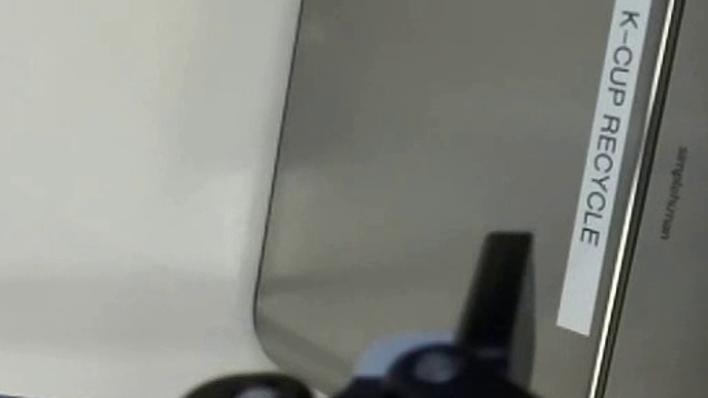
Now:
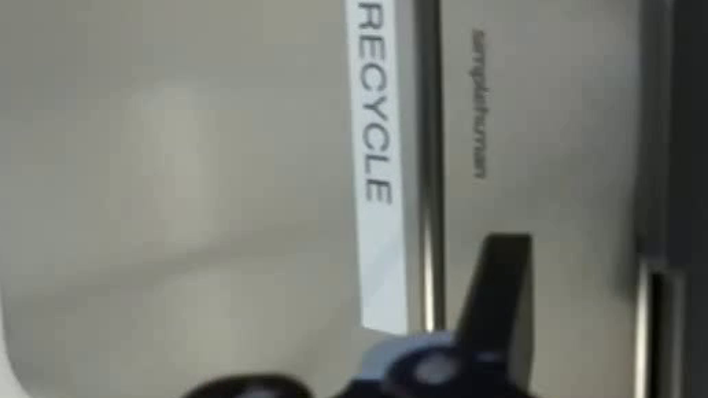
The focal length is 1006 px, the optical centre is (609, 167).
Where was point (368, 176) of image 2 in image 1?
[584, 225]
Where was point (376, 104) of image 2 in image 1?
[601, 180]
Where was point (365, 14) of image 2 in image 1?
[607, 122]
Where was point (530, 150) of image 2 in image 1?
[702, 228]
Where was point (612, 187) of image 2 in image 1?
out of view
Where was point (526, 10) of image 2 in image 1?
out of view
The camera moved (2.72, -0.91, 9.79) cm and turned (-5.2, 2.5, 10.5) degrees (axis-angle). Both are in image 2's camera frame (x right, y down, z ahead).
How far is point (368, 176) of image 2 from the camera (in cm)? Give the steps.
Match in image 1: (584, 225)
Lens distortion: small
Without the rotation = (584, 225) rotated by (5.2, -2.5, -10.5) degrees = (543, 142)
Disparity in x = 543 − 368 = 175 px
Pixels from centre = 543 − 609 = -66 px
Depth = (focal length × move right − pixels from centre × move ahead) ÷ disparity = (1006 × 2.72 − (-66) × 9.79) ÷ 175 = (2736.32 − (-646.14)) ÷ 175 = 3382.46 ÷ 175 = 19.3 cm
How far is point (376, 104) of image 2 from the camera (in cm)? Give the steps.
Match in image 1: (601, 180)
Lens distortion: small
Without the rotation = (601, 180) rotated by (5.2, -2.5, -10.5) degrees = (551, 94)
Disparity in x = 551 − 376 = 175 px
Pixels from centre = 551 − 609 = -58 px
Depth = (focal length × move right − pixels from centre × move ahead) ÷ disparity = (1006 × 2.72 − (-58) × 9.79) ÷ 175 = (2736.32 − (-567.82)) ÷ 175 = 3304.14 ÷ 175 = 18.9 cm
